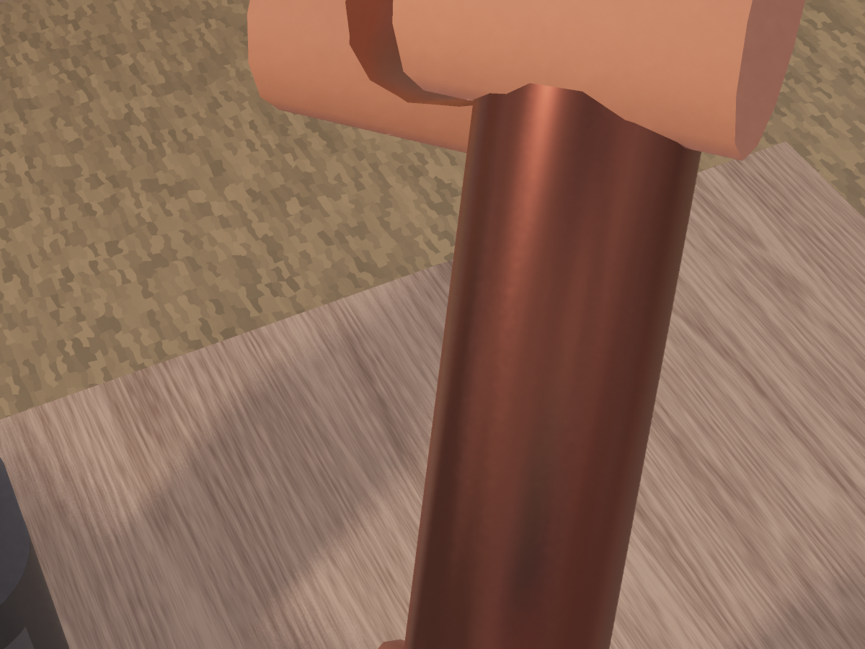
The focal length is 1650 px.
Between the spot at (3, 625) and the spot at (48, 133), how far is it? [meters] -> ~2.078 m
Say the depth of the spot at (625, 449). [meters] -> ~0.469 m
Give me the range from the camera to the spot at (14, 636). [meters] -> ~0.643 m
i need the depth for the spot at (559, 78)
[meters] -> ~0.419 m
